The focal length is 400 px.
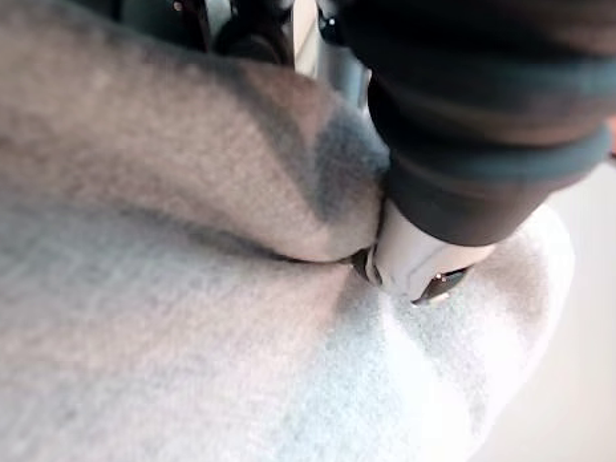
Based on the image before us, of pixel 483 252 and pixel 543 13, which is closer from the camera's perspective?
pixel 543 13

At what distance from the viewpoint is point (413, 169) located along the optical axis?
0.224 ft

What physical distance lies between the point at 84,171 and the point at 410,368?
3.54 inches

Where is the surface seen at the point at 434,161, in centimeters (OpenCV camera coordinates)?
(2.0, -1.1, 6.4)

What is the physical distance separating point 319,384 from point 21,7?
0.091 metres

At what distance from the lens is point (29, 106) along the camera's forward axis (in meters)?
0.068

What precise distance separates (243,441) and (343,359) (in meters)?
0.028

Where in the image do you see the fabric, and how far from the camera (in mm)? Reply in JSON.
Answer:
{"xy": [155, 333], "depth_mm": 81}

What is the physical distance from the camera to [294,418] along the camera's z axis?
0.093m

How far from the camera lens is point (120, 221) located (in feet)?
0.259

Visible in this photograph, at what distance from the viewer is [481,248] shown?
0.249ft

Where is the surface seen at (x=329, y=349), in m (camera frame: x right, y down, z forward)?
(0.005, 0.028, 0.096)

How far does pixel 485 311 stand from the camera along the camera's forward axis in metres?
0.117

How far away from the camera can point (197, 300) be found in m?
0.084

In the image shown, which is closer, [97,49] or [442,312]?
[97,49]

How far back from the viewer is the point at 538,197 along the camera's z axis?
0.067 m

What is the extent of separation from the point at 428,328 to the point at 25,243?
0.313 feet
